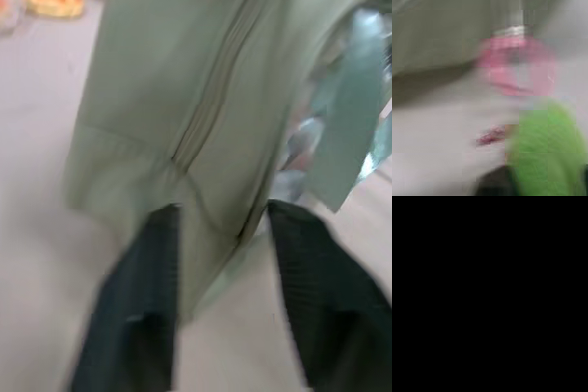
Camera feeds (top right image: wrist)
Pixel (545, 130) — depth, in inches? 3.7 in
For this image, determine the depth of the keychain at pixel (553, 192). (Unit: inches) 3.3 in
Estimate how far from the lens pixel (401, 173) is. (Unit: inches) 6.1 in
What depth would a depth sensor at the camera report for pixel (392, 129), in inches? 6.6 in
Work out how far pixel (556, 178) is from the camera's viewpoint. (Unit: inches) 3.3 in
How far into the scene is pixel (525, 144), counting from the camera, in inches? 3.7 in
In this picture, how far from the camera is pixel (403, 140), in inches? 6.5 in
